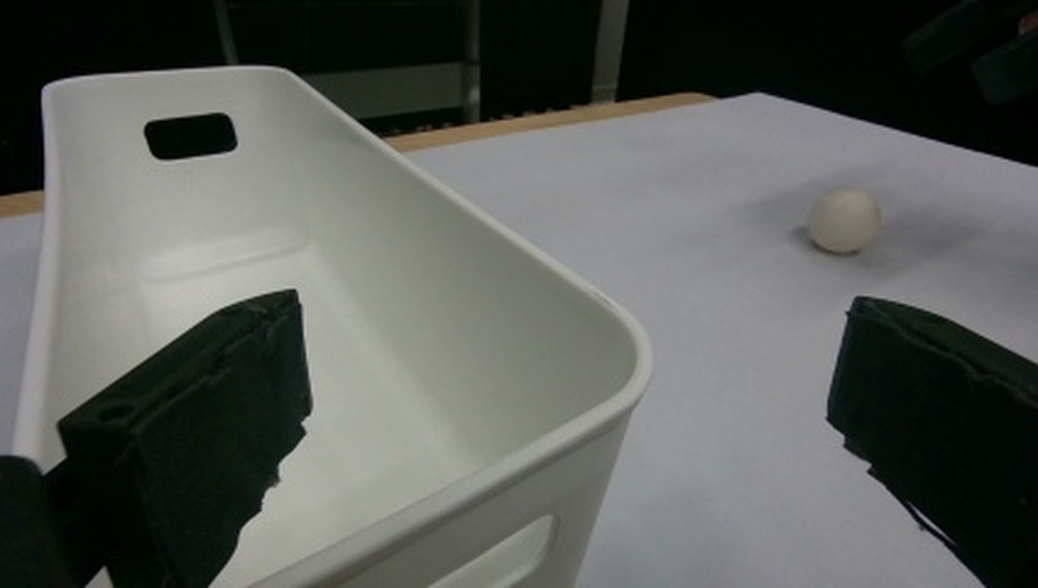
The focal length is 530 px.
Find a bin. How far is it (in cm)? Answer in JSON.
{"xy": [368, 305], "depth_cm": 23.9}
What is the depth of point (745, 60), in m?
1.054
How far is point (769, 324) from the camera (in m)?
0.272
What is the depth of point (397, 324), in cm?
21.6
